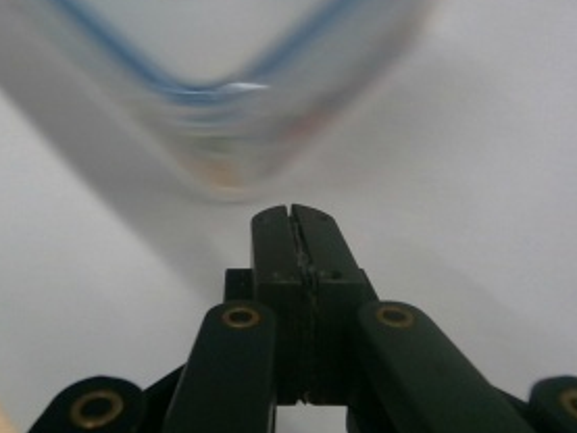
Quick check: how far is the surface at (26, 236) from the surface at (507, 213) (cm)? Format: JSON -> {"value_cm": 17.1}
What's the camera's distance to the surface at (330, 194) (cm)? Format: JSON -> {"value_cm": 16.4}
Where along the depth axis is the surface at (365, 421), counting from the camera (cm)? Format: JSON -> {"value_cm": 7.1}
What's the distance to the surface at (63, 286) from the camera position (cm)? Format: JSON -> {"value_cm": 15.0}
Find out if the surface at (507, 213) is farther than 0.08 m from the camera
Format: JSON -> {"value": true}
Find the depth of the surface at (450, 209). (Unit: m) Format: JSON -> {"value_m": 0.164}
